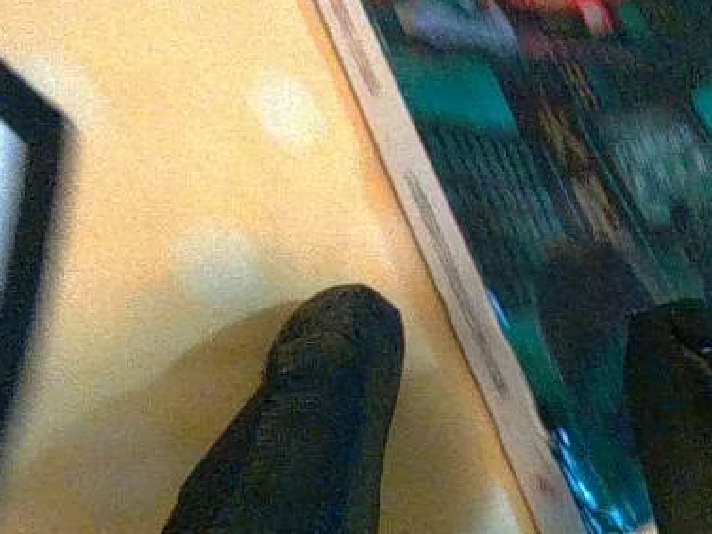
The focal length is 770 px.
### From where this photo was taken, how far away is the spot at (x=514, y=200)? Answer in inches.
4.8in

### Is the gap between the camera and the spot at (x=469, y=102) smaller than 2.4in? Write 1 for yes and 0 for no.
0

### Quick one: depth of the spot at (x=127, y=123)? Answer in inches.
4.2in

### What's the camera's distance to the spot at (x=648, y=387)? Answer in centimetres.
9.2cm

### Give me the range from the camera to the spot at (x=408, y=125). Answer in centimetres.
11.9cm

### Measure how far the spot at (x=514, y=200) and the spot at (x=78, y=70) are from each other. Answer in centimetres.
6.5cm

